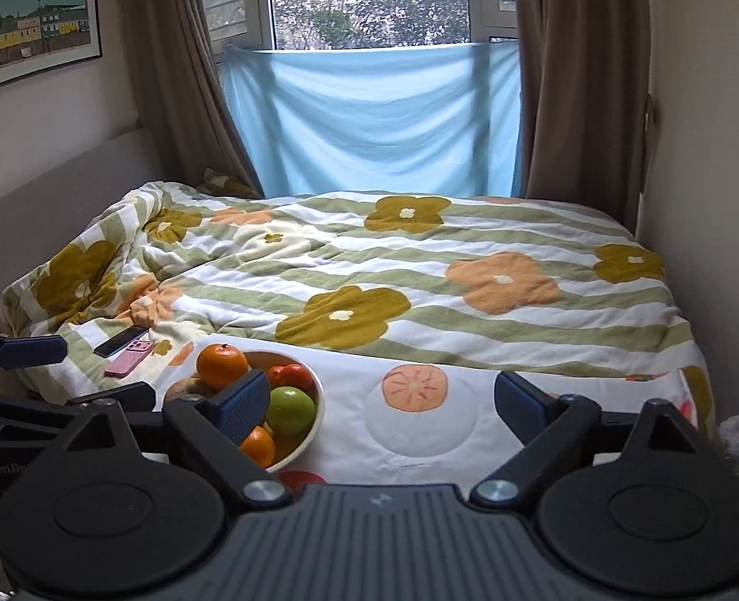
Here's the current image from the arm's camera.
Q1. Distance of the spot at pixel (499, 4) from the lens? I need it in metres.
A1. It's about 1.187 metres away.

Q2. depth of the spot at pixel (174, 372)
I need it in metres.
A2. The depth is 0.526 metres.

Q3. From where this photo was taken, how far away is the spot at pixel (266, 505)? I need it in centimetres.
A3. Estimated at 5.7 centimetres.

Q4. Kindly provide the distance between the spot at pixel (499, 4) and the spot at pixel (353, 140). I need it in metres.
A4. I'd say 0.870 metres.

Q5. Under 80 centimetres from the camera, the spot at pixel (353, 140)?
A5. nope

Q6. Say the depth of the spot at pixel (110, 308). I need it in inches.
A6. Looks like 37.8 inches.

